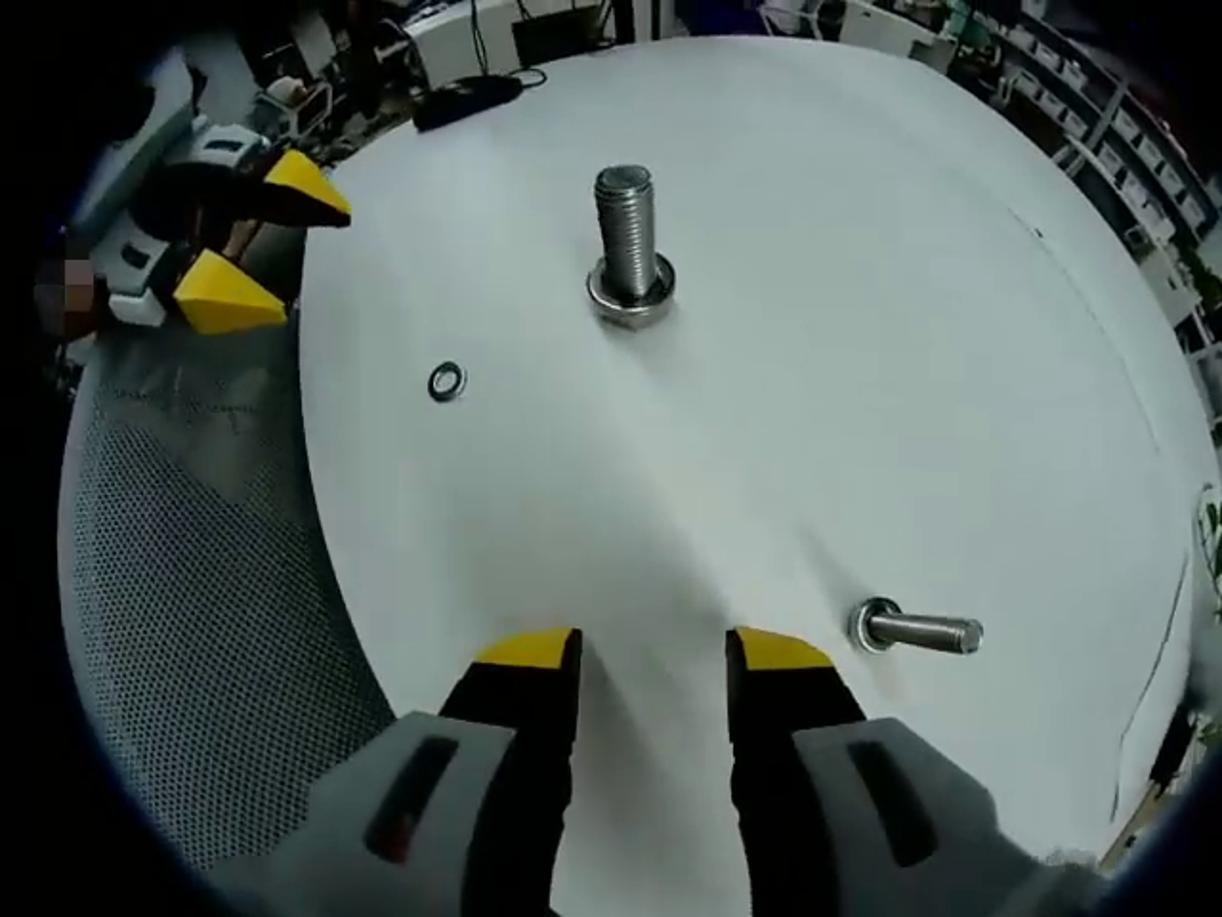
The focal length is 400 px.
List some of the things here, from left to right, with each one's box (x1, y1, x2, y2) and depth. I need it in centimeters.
- small metal ring: [428, 361, 468, 403], 16.8 cm
- metal bolt: [586, 164, 676, 329], 14.6 cm
- metal bolt: [850, 596, 983, 655], 11.3 cm
- small metal ring: [850, 596, 903, 653], 12.3 cm

